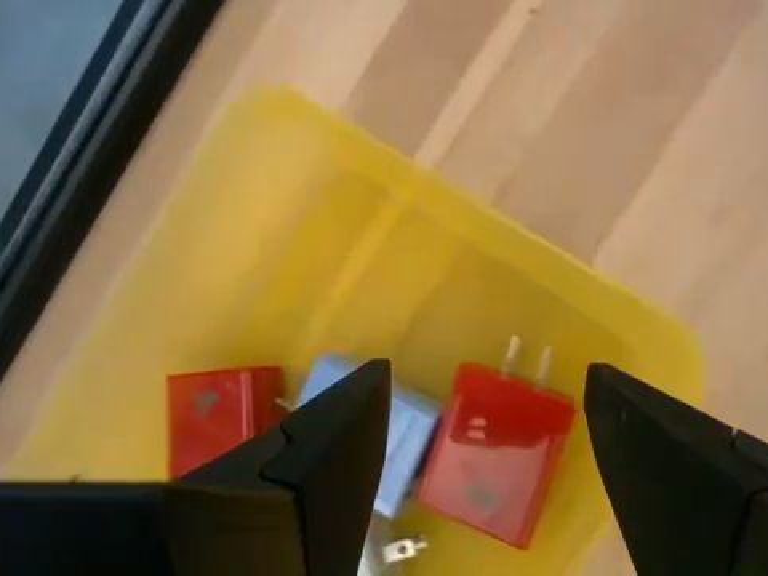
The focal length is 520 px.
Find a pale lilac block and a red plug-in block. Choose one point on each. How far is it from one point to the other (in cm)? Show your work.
Pale lilac block: at (400, 448), depth: about 19.4 cm
Red plug-in block: at (493, 453), depth: about 18.6 cm
Offset in the image plane: about 3.4 cm
Depth offset = 19.4 - 18.6 = 0.8 cm
Straight-line distance = sqrt(offset in the image plane^2 + depth offset^2) = sqrt(3.4^2 + 0.8^2) = 3.5 cm
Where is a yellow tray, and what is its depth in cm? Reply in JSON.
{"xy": [564, 304], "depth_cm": 21.4}
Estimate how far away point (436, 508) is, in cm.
18.9
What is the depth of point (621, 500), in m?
0.09
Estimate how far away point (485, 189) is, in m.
0.23
